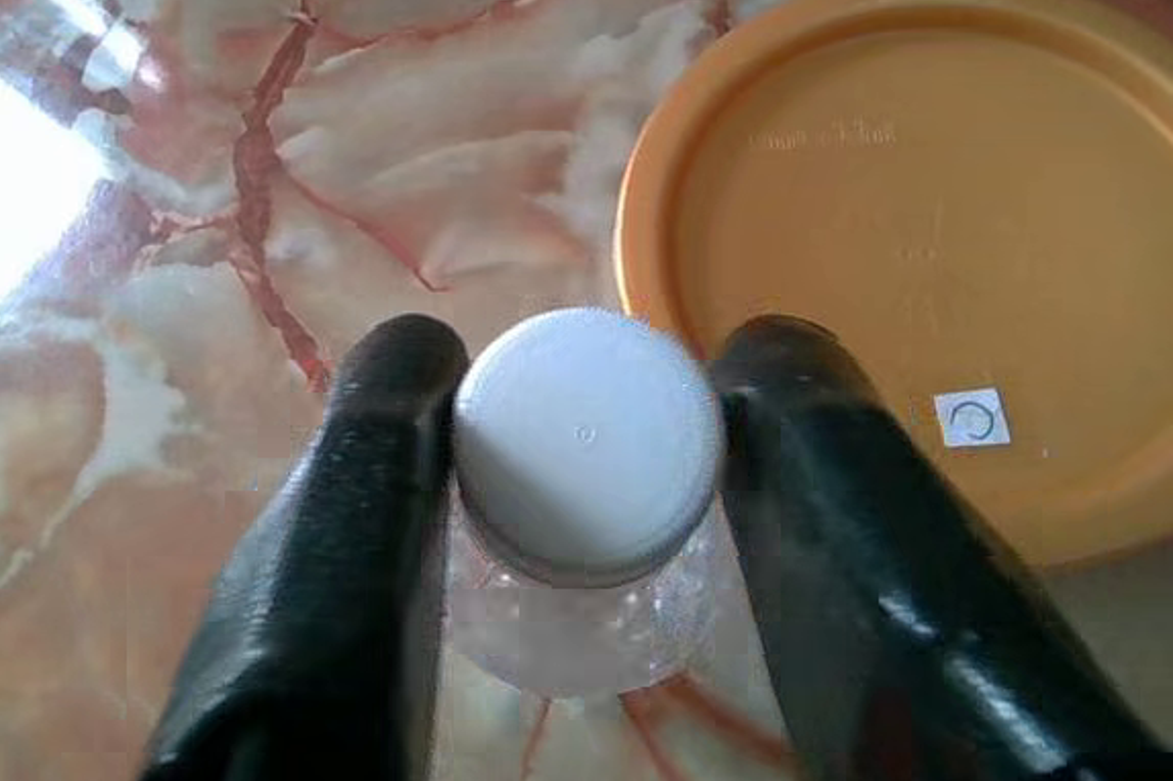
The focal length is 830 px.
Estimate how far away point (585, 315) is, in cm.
9.0
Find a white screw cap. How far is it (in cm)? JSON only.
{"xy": [589, 424], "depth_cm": 8.5}
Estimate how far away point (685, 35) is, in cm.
25.1
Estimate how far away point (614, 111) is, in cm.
24.5
